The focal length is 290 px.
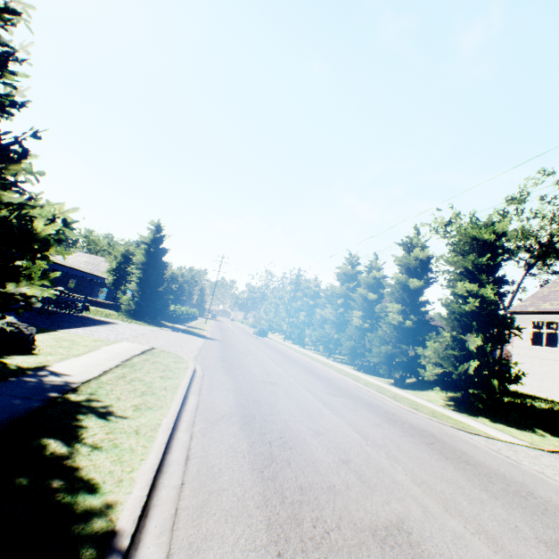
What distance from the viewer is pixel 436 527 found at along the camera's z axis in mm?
3910

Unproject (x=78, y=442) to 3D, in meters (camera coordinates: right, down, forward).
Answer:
(-2.72, 2.22, 3.90)

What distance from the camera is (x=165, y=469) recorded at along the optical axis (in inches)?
155

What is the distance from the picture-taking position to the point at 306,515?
3.57 m

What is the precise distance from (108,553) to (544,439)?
609 inches

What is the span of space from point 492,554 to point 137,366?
873 cm

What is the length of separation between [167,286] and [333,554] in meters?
33.7

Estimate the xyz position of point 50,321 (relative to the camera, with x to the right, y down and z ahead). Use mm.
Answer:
(-11504, 2122, 14447)

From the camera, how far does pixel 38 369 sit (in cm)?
653

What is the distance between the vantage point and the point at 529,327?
71.1ft

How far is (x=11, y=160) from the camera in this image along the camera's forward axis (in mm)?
5395

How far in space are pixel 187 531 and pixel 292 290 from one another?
50123mm

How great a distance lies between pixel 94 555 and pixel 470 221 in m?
19.7

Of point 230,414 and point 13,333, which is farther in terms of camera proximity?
point 13,333

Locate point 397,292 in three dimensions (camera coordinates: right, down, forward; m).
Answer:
(8.87, 1.03, 21.38)

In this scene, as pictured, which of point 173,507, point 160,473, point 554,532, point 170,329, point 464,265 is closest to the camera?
point 173,507

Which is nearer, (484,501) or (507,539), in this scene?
(507,539)

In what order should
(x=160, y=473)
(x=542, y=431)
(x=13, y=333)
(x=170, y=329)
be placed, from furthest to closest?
(x=170, y=329) → (x=542, y=431) → (x=13, y=333) → (x=160, y=473)

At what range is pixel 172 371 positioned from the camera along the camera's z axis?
30.0ft

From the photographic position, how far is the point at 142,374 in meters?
8.04

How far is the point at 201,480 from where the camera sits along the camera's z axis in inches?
152

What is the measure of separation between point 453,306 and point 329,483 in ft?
44.9

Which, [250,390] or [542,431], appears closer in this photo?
[250,390]
